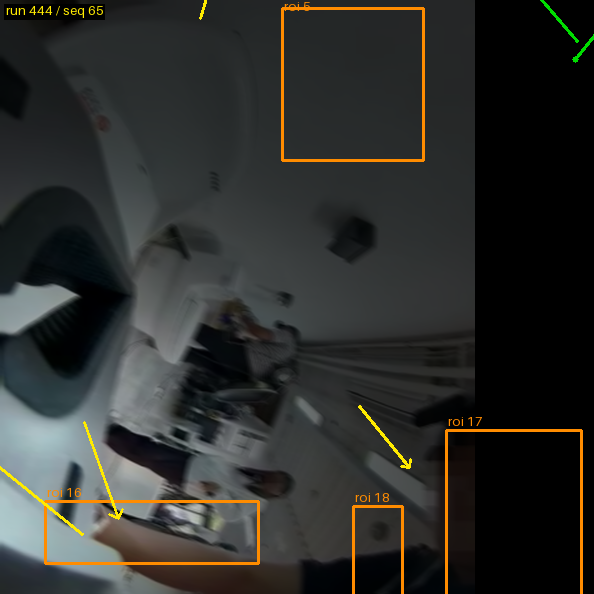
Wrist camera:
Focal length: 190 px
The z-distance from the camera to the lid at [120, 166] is 9.0 inches.
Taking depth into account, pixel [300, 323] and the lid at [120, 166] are 106.2 inches apart.
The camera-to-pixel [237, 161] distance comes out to 12.6 inches.
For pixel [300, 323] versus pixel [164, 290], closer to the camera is pixel [164, 290].
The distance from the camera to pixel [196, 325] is 46.9 inches.
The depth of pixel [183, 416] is 146.7 inches.
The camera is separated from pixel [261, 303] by 92.1 inches.
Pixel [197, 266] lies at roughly 44.5 inches from the camera.
